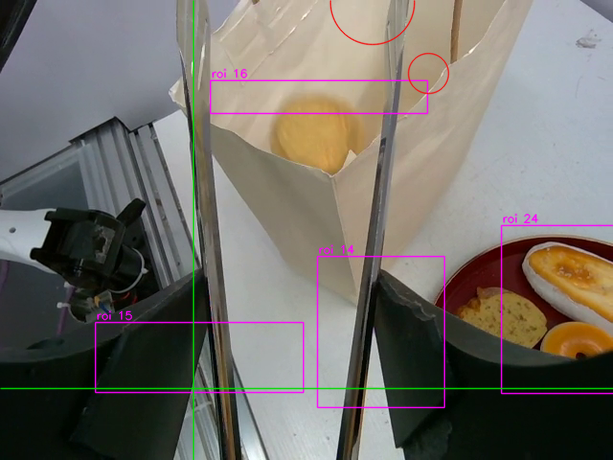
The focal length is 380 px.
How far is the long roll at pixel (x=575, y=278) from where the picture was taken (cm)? about 38.3cm
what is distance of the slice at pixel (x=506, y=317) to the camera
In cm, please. about 39.6cm
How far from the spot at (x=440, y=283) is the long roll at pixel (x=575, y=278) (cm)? about 13.6cm
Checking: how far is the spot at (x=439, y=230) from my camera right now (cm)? about 47.7cm
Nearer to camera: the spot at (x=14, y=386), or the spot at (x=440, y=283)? the spot at (x=14, y=386)
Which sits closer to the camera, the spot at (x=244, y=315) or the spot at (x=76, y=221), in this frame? the spot at (x=76, y=221)
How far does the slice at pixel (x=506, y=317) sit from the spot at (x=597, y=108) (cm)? about 33.0cm
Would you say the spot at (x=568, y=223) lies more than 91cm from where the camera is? no
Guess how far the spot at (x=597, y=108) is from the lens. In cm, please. about 49.8cm
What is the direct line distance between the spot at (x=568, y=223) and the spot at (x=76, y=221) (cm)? about 57.6cm
